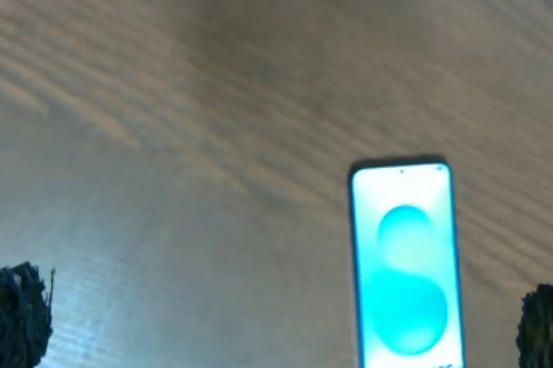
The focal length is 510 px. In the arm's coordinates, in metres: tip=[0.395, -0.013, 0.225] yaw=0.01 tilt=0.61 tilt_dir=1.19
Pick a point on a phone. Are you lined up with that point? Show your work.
Phone: at (401, 207)
Where the gripper would land if it went straight down: (186, 225)
Gap right in the image ≈ 0.144 m
Gap up in the image ≈ 0.013 m
Image right, in the arm's axes = (cos(yaw), sin(yaw)) = (cos(0.01), sin(0.01)) = (1.000, 0.010)
Image up, in the arm's axes = (-sin(yaw), cos(yaw)) = (-0.010, 1.000)
Move = gap right · image right + gap up · image up = 0.144 · (1.000, 0.010) + 0.013 · (-0.010, 1.000) = (0.144, 0.014) m
New position = tip + move = (0.395, -0.013) + (0.144, 0.014) = (0.539, 0.001) m
Distance to move = √(0.144² + 0.014²) = 0.145 m
Lined up (within 0.02 m)? 0.145 ≥ 0.02, so no
